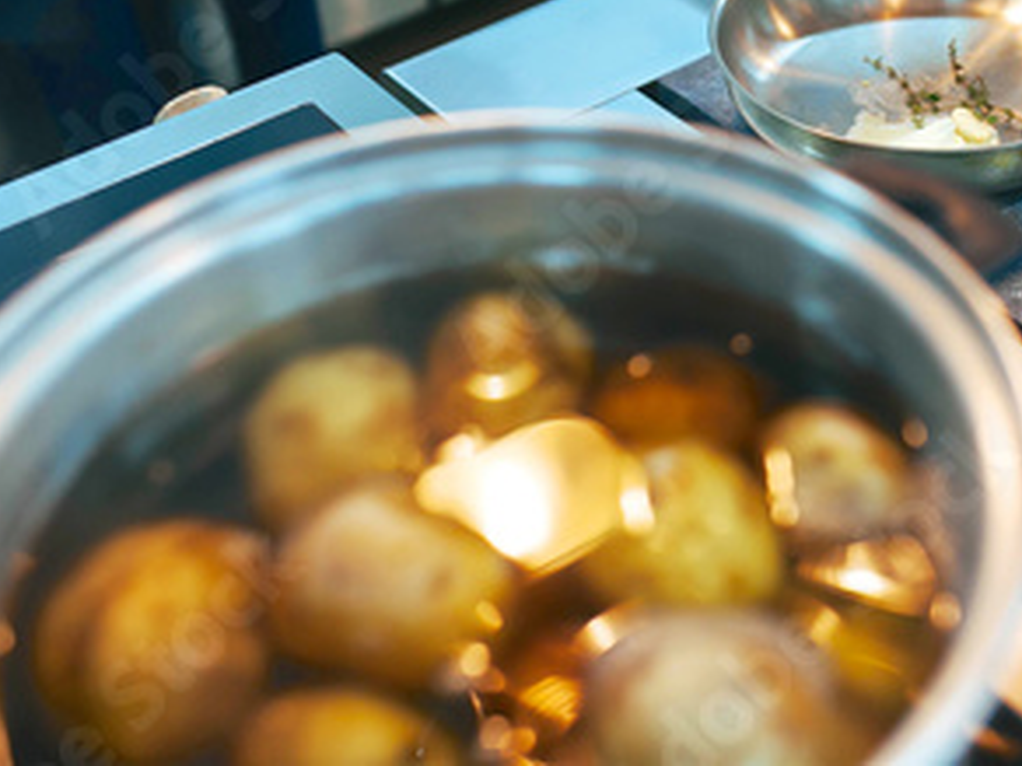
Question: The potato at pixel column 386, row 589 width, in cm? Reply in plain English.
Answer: The potato at pixel column 386, row 589 is approximately 6.3 cm in width.

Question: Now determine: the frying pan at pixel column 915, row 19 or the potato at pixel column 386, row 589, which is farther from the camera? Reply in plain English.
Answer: Measured from the camera, the farther of the frying pan at pixel column 915, row 19 and the potato at pixel column 386, row 589 is the frying pan.

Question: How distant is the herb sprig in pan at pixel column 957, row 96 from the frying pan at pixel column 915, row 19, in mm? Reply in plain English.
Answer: Taking depth into account, the frying pan at pixel column 915, row 19 and the herb sprig in pan at pixel column 957, row 96 are 60 mm apart.

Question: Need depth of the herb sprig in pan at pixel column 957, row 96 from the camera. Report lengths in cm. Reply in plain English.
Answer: The z-distance from the camera to the herb sprig in pan at pixel column 957, row 96 is 100.8 cm.

